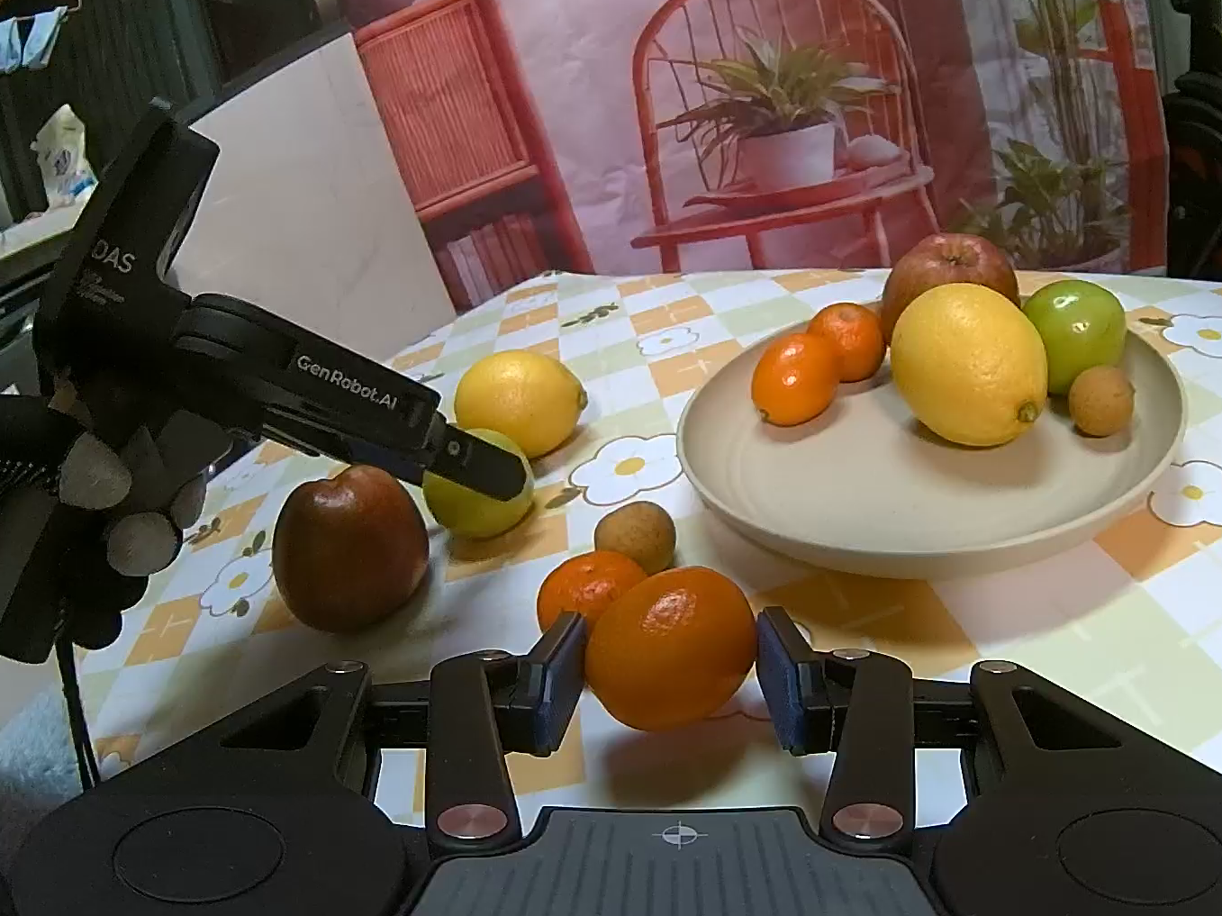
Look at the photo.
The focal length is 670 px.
What's bigger in reality, the small brown fruit located at column 1099, row 400 or the brownish-red fruit located at column 349, row 542? brownish-red fruit
Hey, quick question: would the orange located at column 669, row 652 be narrow enough for the gripper if the fingers open to 7 cm? Answer yes or no. Yes.
The small brown fruit located at column 1099, row 400: which way does the orange located at column 669, row 652 have to move to get there, right or left? right
Centring the plate located at column 860, row 489 horizontally in the frame: does it need to travel right or left? left
is the orange located at column 669, row 652 closer to the camera than the apple located at column 950, row 258 or farther? one word please closer
Holding the camera still, in which sideways direction must the brownish-red fruit located at column 349, row 542 be moved to be centred in the image? right
The orange located at column 669, row 652 doesn't move. Which way, right or left, does the apple located at column 950, row 258 need to travel in the image to reach it? left
